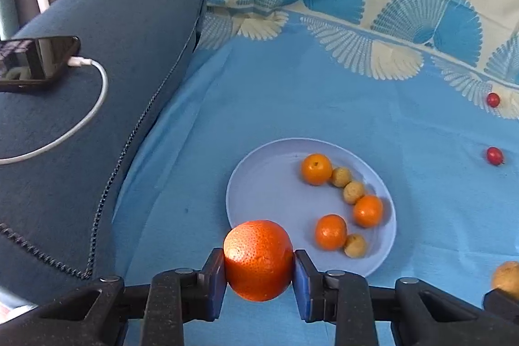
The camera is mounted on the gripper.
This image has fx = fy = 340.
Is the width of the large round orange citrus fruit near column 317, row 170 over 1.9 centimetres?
yep
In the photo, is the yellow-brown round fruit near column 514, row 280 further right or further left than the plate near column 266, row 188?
right
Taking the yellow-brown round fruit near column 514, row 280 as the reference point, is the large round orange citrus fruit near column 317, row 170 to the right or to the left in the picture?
left
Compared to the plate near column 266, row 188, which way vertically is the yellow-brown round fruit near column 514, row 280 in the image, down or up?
down
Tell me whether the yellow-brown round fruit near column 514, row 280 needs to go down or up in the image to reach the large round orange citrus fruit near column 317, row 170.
up
